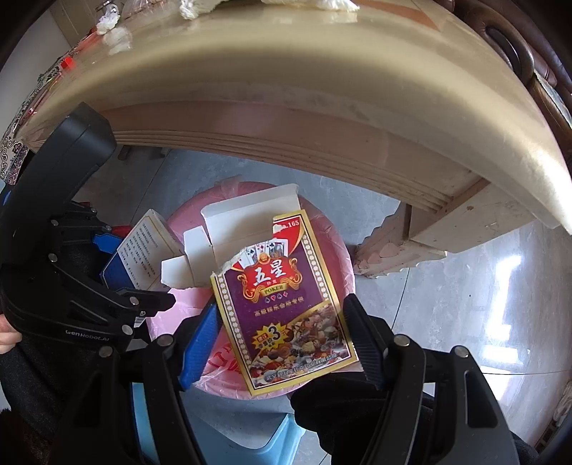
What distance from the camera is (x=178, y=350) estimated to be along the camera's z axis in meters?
0.072

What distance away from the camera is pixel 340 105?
77 mm

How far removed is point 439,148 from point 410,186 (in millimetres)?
66

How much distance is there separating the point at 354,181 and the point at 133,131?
22.0cm

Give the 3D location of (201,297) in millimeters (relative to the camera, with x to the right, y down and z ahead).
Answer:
(-146, 100, 363)

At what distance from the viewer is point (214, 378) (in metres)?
0.217

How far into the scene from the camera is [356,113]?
8.0 centimetres

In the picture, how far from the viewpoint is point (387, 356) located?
69 mm

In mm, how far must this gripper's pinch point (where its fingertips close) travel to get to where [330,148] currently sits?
102

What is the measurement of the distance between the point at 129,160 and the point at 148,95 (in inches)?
31.00

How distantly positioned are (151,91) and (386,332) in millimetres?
175

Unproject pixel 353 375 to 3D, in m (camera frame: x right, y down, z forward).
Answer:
(0.114, 0.217, 0.295)

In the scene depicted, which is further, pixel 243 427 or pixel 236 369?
pixel 243 427

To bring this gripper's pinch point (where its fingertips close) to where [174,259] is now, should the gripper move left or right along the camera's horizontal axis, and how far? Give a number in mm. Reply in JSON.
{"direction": "left", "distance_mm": 70}

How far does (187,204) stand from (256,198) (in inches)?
6.70

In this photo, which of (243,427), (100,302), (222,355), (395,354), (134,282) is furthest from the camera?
(243,427)

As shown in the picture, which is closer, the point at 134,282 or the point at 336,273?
the point at 134,282

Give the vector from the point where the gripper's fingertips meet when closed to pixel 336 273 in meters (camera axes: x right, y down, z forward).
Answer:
(0.059, -0.001, 0.111)

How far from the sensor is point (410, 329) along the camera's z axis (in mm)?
445

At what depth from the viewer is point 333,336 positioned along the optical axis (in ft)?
0.342

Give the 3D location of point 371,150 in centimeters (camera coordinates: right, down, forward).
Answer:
(5.4, -5.5, 11.8)

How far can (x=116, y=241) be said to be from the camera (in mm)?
157

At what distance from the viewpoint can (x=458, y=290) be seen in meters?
0.453

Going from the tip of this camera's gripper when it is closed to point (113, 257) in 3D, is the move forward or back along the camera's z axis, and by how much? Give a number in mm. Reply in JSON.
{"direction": "forward", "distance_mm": 25}

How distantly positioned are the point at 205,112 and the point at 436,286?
0.602 meters

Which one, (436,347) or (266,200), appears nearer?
(266,200)

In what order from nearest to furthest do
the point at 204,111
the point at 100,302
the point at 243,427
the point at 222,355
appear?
the point at 100,302 → the point at 204,111 → the point at 222,355 → the point at 243,427
